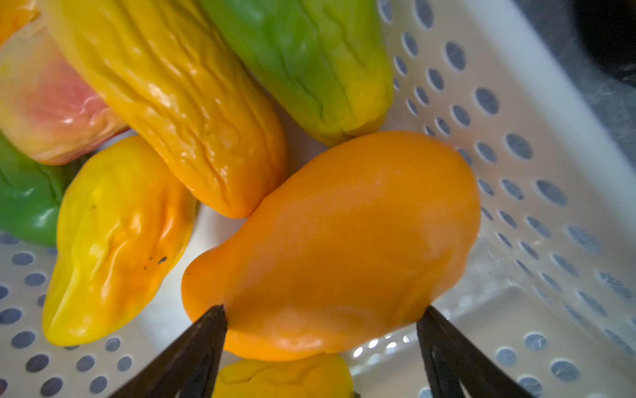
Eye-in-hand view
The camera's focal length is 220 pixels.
[request] Which side of the image is free of the white perforated basket @ (471,102), right or left?
[reply] left
[request] If the white perforated basket @ (471,102) swapped spots with whatever lies at the centre of the frame, would the centre item head left or right?
[reply] right
